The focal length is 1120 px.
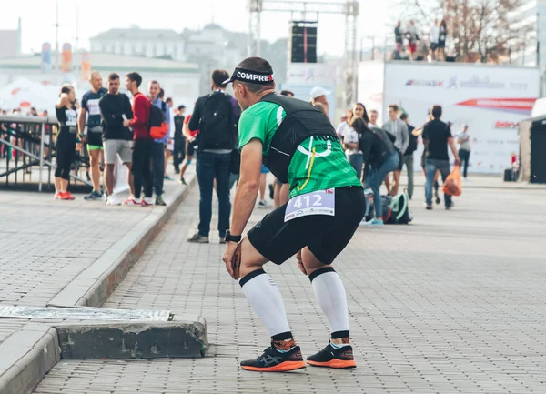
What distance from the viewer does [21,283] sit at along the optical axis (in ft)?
25.0

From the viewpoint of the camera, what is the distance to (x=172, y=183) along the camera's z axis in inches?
987

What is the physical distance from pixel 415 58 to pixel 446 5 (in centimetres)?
1538

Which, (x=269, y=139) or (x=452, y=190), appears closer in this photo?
(x=269, y=139)

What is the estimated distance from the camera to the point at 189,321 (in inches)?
237

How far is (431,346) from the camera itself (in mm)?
6449

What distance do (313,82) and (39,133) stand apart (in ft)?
115

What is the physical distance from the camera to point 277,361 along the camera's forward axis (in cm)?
561

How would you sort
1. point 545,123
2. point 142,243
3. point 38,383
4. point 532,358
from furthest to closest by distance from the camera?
point 545,123 > point 142,243 > point 532,358 > point 38,383

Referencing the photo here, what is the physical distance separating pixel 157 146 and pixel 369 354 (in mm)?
10265

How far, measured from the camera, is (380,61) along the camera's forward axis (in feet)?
139

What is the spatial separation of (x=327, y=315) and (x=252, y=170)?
3.00ft

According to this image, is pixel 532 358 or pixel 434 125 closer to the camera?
pixel 532 358

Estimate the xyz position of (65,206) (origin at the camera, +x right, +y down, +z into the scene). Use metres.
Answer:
(-2.98, 0.13, 16.09)

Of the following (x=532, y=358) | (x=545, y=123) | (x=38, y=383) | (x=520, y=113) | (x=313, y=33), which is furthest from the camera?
(x=313, y=33)

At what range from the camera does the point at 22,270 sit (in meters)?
8.34

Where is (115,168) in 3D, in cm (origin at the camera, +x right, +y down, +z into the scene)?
(-241, -43, 1709)

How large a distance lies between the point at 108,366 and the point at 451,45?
191 ft

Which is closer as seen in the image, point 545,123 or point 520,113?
point 545,123

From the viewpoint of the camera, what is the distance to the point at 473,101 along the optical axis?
4272cm

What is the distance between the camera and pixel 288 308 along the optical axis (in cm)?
788

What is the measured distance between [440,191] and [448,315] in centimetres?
2125

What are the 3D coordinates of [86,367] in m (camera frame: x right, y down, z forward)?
(-0.93, 0.85, 5.61)
